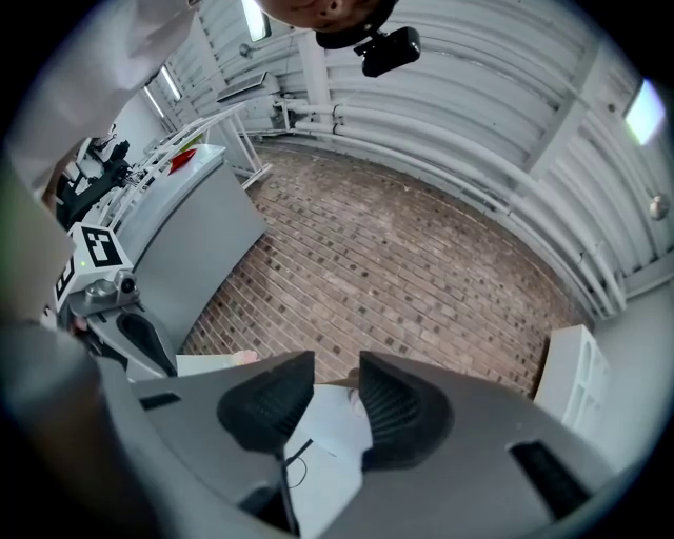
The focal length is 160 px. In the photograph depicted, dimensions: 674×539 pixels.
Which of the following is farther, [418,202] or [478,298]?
[418,202]

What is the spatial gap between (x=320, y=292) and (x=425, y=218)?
87.7cm

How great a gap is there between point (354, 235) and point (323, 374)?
80.5 centimetres

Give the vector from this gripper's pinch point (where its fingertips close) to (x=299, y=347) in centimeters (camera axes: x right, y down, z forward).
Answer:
(-18.1, 35.0, 65.2)

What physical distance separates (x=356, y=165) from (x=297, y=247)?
96.5 cm

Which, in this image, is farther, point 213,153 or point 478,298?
point 478,298

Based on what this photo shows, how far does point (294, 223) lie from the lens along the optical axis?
1.069 m

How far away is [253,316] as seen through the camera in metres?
0.839

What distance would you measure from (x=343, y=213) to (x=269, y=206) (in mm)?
605

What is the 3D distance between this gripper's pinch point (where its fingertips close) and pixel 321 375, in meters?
0.757

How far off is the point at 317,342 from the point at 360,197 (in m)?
1.014

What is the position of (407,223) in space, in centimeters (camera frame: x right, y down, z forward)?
(47.5, -30.7, 100.0)

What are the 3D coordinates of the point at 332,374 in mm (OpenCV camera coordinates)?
(-20, 513, 698)

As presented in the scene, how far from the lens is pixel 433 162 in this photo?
96.9 cm

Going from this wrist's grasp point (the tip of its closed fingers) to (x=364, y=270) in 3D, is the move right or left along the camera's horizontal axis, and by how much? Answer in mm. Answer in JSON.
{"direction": "right", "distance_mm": 169}

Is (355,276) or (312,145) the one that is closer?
(355,276)

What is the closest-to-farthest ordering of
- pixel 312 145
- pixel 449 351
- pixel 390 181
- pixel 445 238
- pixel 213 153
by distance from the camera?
pixel 213 153 < pixel 449 351 < pixel 445 238 < pixel 390 181 < pixel 312 145

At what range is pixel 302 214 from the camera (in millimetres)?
1098

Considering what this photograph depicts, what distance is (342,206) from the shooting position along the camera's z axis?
1.094 metres

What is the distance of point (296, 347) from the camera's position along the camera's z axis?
759 mm

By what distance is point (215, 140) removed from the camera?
3.477 ft

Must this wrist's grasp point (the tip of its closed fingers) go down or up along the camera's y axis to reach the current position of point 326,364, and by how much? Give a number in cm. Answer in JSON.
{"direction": "down", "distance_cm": 41.7}

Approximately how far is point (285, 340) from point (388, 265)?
2.281 feet

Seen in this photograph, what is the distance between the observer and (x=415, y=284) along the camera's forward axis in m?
0.834

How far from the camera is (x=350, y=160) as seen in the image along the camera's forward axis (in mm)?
1346

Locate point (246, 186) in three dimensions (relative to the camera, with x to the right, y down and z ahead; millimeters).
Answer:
(-817, -756, 1256)

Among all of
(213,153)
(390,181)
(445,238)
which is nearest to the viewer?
(213,153)
